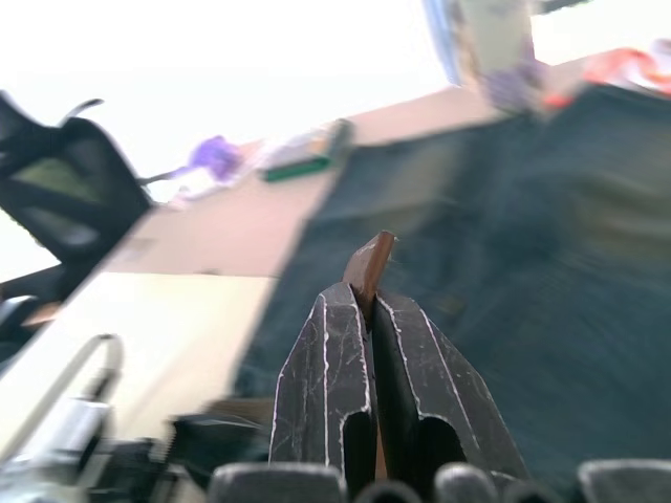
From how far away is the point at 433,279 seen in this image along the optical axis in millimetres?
362

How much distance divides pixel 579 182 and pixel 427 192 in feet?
0.49

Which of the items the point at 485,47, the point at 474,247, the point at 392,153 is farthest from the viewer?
the point at 392,153

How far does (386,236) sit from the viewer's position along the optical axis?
9.5cm

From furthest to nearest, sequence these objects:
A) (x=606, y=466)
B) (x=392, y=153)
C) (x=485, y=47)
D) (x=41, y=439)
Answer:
(x=392, y=153) → (x=485, y=47) → (x=41, y=439) → (x=606, y=466)

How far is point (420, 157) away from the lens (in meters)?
0.51

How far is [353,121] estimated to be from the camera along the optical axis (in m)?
0.70

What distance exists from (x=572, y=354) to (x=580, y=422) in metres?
0.04

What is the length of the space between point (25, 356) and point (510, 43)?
815 mm

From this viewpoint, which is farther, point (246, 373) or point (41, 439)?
point (246, 373)

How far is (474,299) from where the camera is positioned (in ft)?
1.05

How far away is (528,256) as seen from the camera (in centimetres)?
31.9

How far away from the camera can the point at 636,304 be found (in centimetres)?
26.7

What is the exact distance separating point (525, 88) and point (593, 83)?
6.6cm

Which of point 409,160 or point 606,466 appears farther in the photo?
point 409,160

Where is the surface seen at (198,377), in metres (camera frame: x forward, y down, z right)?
(0.431, 0.131, -0.146)

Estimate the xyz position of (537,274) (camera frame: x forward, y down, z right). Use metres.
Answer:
(0.309, 0.016, 0.150)

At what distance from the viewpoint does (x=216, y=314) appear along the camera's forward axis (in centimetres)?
49.5

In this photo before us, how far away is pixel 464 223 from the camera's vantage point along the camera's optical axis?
1.256 ft

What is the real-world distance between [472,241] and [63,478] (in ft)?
1.12

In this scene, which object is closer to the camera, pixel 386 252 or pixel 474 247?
pixel 386 252

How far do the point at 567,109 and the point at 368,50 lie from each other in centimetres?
53.1

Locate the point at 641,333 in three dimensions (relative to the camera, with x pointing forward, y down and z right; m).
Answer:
(0.255, 0.050, 0.188)
